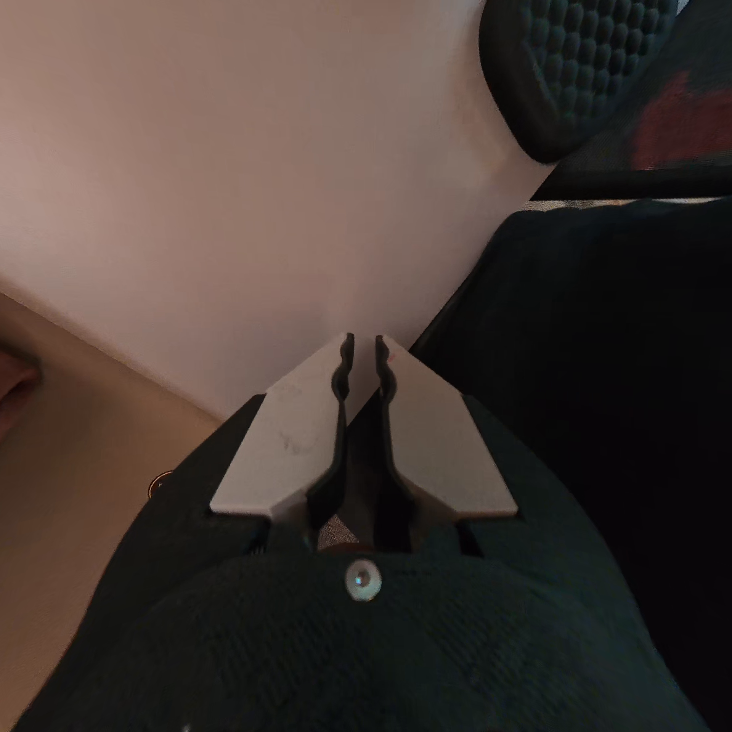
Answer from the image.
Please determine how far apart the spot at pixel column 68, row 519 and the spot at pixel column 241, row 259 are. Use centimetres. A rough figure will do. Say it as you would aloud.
twenty-two centimetres

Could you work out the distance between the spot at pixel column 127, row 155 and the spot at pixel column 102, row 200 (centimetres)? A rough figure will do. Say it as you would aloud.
three centimetres

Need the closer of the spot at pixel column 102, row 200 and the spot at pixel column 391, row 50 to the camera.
the spot at pixel column 102, row 200

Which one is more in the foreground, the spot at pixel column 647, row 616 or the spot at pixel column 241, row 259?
the spot at pixel column 647, row 616

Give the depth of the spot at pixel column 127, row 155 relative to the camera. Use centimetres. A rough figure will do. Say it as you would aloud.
sixteen centimetres

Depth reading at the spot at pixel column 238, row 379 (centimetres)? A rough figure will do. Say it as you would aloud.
twenty centimetres

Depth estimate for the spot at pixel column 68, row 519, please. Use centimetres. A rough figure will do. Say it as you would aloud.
twenty-two centimetres

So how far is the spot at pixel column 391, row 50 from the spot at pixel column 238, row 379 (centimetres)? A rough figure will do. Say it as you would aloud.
twenty-three centimetres

